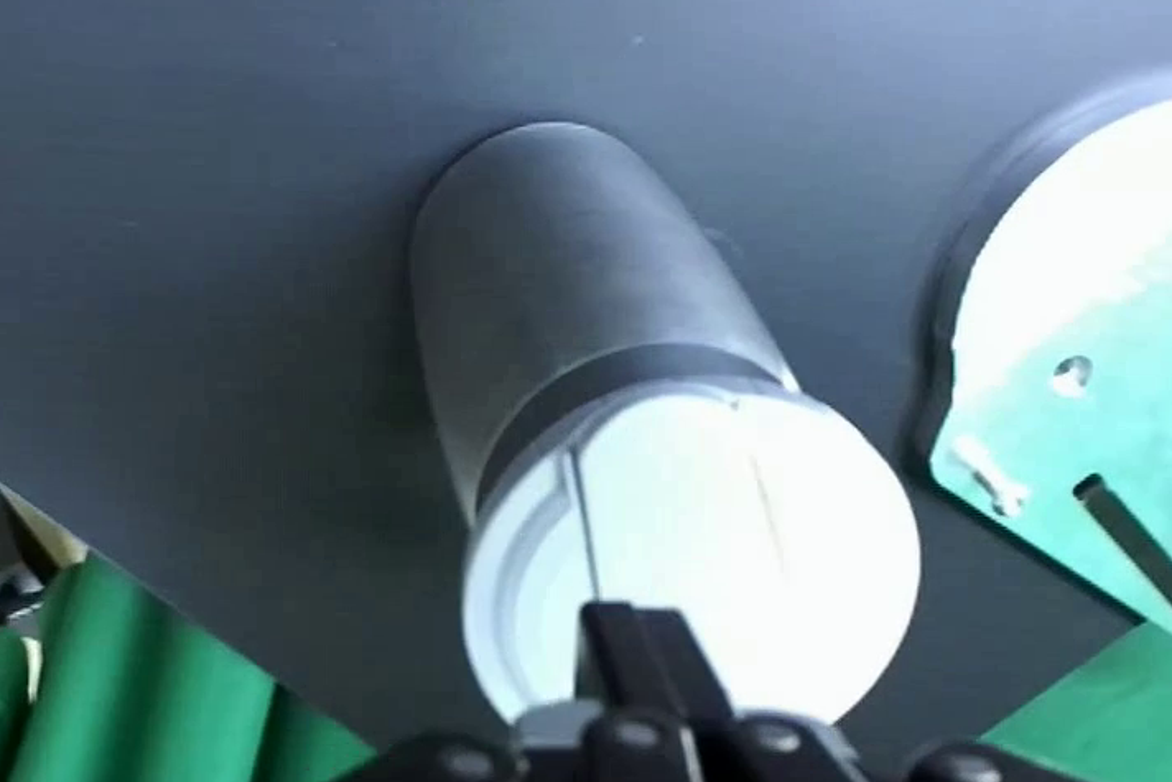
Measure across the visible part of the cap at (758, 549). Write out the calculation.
Physical span ≈ 8.2 cm
Edge pixels: (471, 548), (917, 550)
Span in pixels = √((917 − 471)² + (550 − 548)²) = 446 px
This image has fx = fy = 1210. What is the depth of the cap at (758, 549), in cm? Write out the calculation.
Depth = focal length × physical span / span in pixels = 1210 × 8.2 / 446 = 22.2 cm
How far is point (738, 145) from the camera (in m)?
0.419
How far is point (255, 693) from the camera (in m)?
0.823
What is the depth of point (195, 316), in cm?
44.5
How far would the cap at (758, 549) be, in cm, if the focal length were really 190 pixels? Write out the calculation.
Depth = focal length × physical span / span in pixels = 190 × 8.2 / 446 = 3.5 cm
